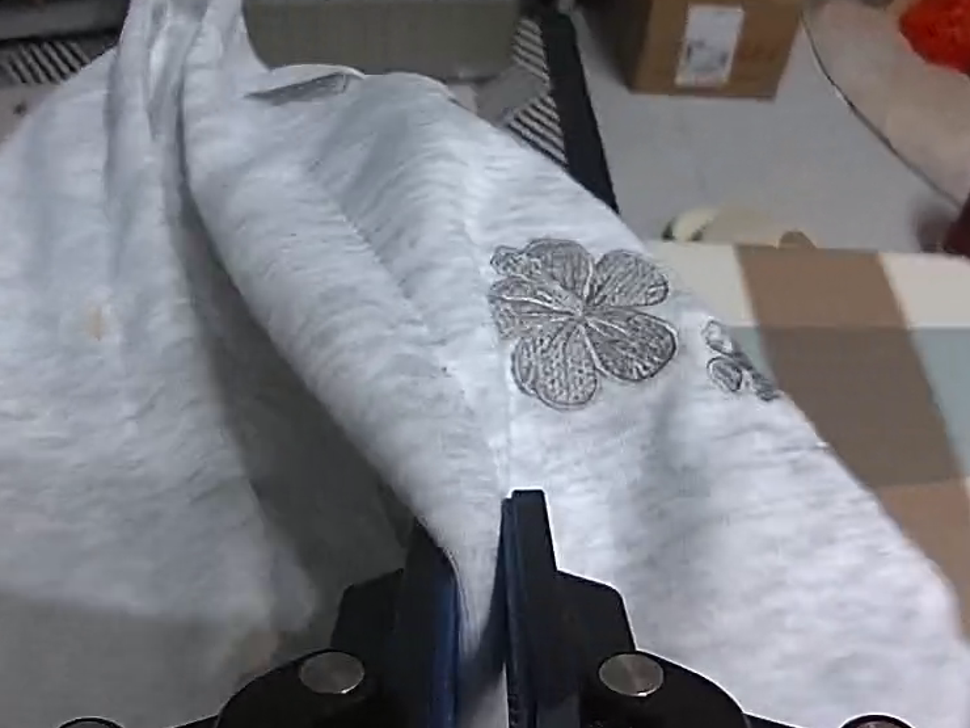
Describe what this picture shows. A black gripper is holding a pale grey piece of fabric with a flower design, with a checked surface and a cardboard box behind it.
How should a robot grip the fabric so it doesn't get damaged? Gently, without snagging or tearing it.
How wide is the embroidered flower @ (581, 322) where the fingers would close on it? 37 millimetres.
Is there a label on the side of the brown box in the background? Yes, there is a white label on it.
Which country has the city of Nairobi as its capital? Nairobi is the capital of Kenya.
